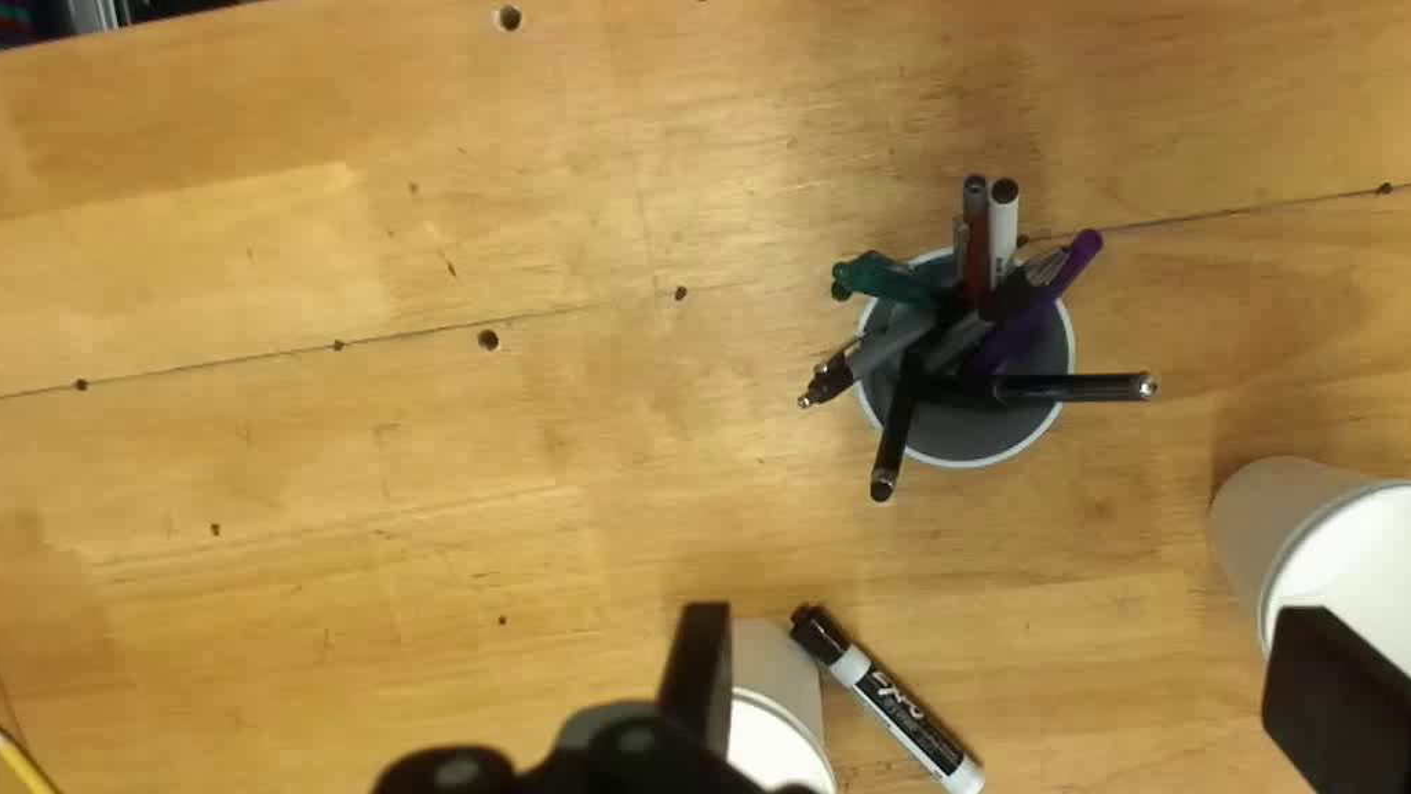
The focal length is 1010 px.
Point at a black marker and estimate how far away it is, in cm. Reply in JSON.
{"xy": [892, 707], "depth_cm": 46.9}
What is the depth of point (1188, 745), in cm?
48.0
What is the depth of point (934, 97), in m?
0.414
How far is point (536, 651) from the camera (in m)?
0.493
